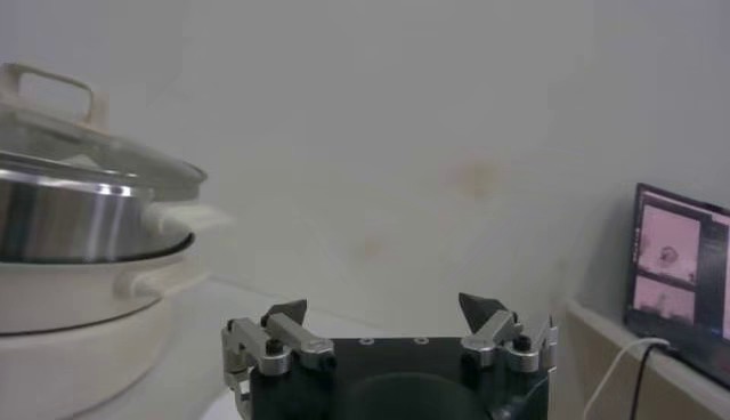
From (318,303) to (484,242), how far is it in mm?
332

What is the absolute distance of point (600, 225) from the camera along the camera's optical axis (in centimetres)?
71.2

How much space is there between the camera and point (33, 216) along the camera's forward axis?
0.258 meters

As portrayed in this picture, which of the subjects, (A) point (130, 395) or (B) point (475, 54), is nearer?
(A) point (130, 395)

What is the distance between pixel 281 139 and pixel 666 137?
0.720 m

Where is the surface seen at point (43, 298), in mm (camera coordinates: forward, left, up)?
(274, 238, -60)

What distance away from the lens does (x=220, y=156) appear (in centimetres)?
69.4

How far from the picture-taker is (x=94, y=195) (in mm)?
282

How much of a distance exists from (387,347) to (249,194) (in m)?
0.584

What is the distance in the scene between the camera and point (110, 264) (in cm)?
29.7

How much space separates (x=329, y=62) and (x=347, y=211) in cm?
27.2

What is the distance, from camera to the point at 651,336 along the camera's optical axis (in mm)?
613

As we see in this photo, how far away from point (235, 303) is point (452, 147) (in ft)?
1.534

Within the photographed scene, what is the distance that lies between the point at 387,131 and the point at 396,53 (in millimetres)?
139

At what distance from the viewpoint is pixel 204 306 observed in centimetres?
59.0

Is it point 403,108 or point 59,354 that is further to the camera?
point 403,108

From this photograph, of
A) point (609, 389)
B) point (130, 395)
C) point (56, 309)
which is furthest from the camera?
point (609, 389)

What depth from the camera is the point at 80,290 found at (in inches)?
11.32

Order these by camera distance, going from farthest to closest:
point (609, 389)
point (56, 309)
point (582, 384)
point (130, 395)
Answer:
1. point (582, 384)
2. point (609, 389)
3. point (130, 395)
4. point (56, 309)

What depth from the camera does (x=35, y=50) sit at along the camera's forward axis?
669 mm

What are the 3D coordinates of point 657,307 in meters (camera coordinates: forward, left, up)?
(0.628, -0.489, -0.153)

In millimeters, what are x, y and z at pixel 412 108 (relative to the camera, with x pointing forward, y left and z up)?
(678, -80, 195)

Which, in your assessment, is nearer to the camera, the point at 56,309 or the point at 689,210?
the point at 56,309
